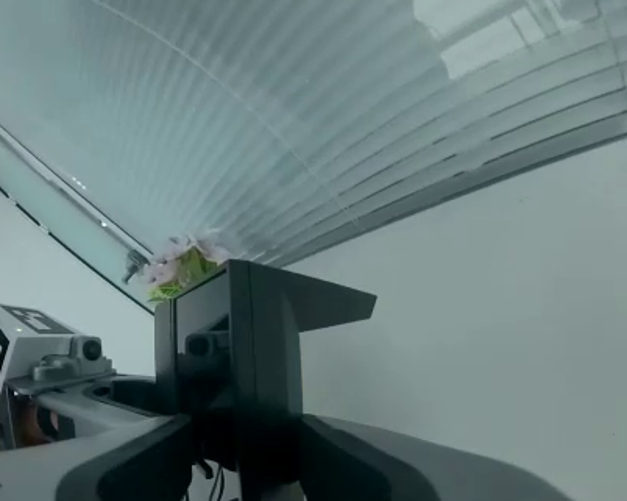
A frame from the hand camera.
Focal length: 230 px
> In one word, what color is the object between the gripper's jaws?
Black
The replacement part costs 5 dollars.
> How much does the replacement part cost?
The replacement part costs 5 dollars.
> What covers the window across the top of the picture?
Horizontal blinds
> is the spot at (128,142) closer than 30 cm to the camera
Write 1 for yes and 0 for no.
0
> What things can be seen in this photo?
There are window blinds, flowers, a white wall, a dark angular object, a gripper and part of some robot equipment.
